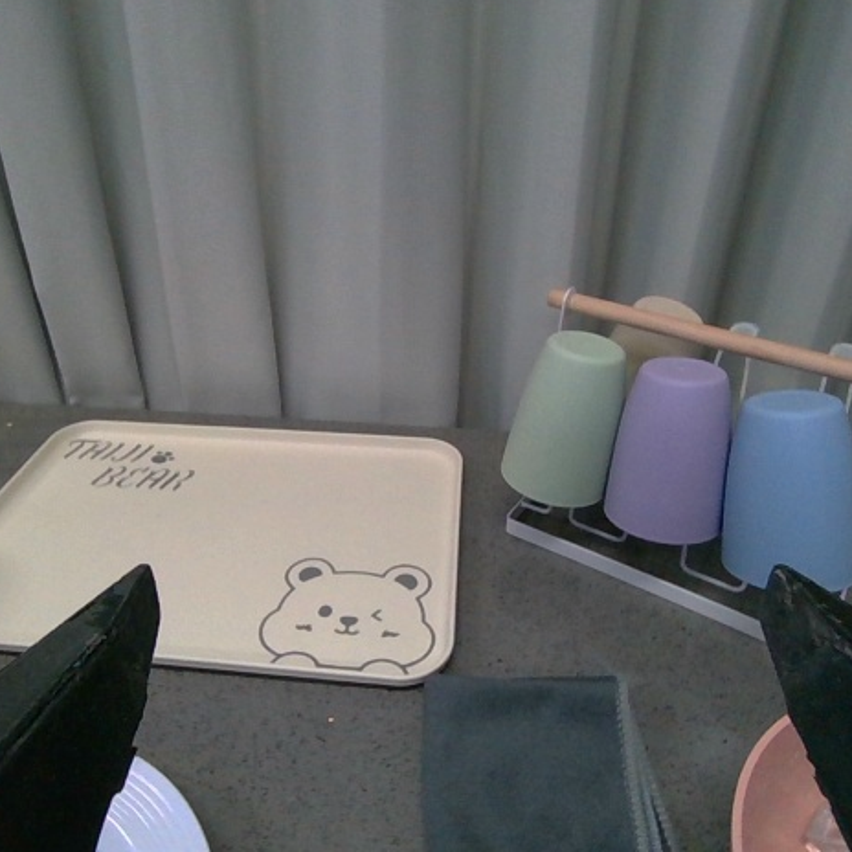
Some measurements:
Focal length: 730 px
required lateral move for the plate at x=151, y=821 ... left
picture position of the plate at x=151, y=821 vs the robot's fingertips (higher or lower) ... lower
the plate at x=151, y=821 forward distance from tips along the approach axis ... 12.4 cm
